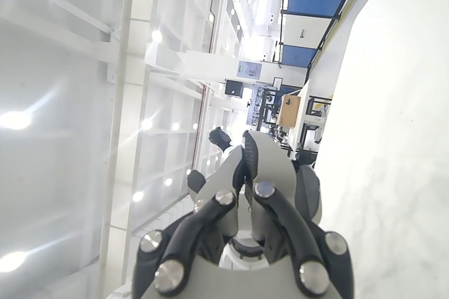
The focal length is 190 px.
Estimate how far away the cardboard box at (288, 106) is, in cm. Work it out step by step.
Actual size ≈ 28.1 cm
Edges: (285, 126), (291, 95)
Apparent size = sqrt((291 - 285)^2 + (126 - 95)^2) = 32 px
Distance = focal length * actual size / apparent size = 190 * 28.1 / 32 = 166.8 cm
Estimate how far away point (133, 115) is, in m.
3.456
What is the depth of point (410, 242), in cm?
19.2
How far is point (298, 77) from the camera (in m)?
4.530
